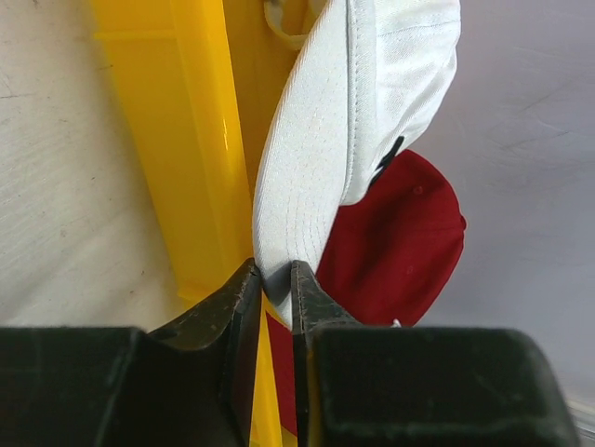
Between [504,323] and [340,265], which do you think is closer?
[340,265]

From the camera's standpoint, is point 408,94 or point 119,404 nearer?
point 119,404

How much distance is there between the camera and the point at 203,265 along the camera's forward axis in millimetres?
176

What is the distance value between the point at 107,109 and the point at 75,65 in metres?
0.019

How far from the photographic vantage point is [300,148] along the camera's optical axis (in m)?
0.141

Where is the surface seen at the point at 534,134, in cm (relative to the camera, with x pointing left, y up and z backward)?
(-27.8, 10.5, -41.2)

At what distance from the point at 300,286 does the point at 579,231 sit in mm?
489

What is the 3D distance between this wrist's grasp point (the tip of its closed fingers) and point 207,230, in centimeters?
3.5

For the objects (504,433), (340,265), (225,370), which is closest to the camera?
(504,433)

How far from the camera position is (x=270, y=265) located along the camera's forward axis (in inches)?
5.48

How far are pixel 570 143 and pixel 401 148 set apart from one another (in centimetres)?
31.1

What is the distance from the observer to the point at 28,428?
30 mm

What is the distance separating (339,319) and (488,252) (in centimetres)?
51.5

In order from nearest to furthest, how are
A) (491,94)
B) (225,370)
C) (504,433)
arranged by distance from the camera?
(504,433) < (225,370) < (491,94)

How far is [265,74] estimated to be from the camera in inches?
9.64

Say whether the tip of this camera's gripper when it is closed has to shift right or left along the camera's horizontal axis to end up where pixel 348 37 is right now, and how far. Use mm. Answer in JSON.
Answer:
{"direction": "right", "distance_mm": 29}

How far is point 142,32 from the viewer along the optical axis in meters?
0.120

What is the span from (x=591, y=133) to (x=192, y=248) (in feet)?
1.454

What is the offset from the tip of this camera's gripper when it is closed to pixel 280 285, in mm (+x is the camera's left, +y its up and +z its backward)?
(-1, -6, 4)

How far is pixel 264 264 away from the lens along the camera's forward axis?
13.7cm

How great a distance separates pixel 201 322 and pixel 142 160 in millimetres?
106

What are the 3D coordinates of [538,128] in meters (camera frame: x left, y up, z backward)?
(-0.280, 0.110, -0.406)

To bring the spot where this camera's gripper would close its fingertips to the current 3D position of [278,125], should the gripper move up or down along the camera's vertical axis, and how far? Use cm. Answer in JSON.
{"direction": "up", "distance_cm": 5.3}

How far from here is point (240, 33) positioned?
0.210m

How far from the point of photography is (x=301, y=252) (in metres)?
0.154

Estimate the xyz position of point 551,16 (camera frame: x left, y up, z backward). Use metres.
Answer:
(-0.252, 0.203, -0.348)
